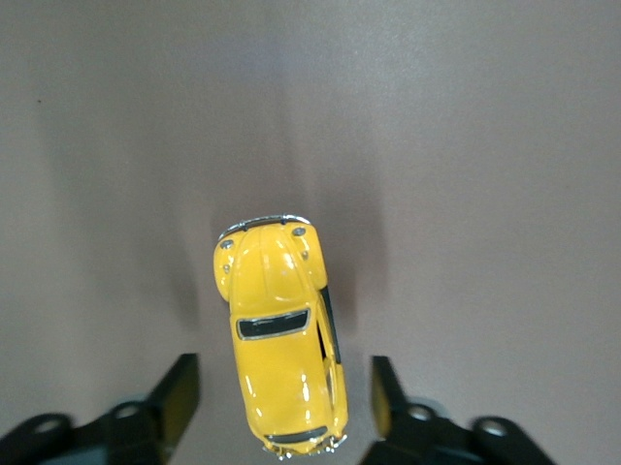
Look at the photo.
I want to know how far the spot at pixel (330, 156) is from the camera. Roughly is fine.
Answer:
17 cm
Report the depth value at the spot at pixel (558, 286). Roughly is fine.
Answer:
17 cm
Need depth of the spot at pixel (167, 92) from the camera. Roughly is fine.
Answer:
17 cm
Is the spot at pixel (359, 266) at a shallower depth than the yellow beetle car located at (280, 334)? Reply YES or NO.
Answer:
NO
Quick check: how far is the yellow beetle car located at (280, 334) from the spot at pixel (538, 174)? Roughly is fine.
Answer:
13 cm
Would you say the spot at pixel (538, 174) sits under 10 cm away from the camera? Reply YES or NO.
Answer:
NO
